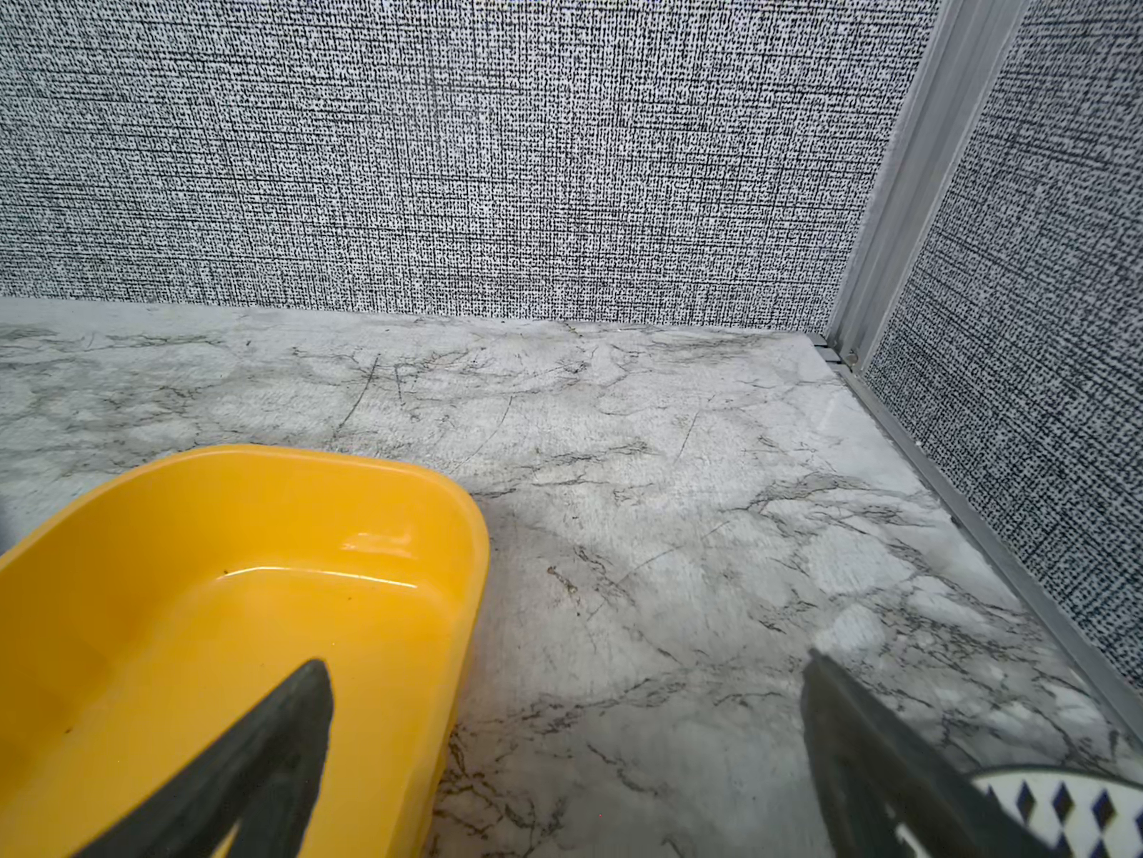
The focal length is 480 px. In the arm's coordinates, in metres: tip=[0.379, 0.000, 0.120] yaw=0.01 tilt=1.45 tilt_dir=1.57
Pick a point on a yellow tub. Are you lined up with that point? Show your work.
Yellow tub: at (473, 535)
Going straight down, the gripper lands: below the picture
Offset right in the picture: about -0.036 m
Offset up in the picture: about 0.077 m
Picture right, in the arm's axes = (cos(yaw), sin(yaw)) = (cos(0.01), sin(0.01)) = (1.000, 0.010)
Picture up, in the arm's axes = (-sin(yaw), cos(yaw)) = (-0.010, 1.000)
Move = offset right * picture right + offset up * picture up = -0.036 * (1.000, 0.010) + 0.077 * (-0.010, 1.000) = (-0.037, 0.077) m
Goal = tip + move = (0.379, 0.000) + (-0.037, 0.077) = (0.342, 0.077) m
Length of the move = sqrt((-0.037)^2 + 0.077^2) = 0.085 m
Lined up (within 0.02 m)? 0.085 >= 0.02, so no
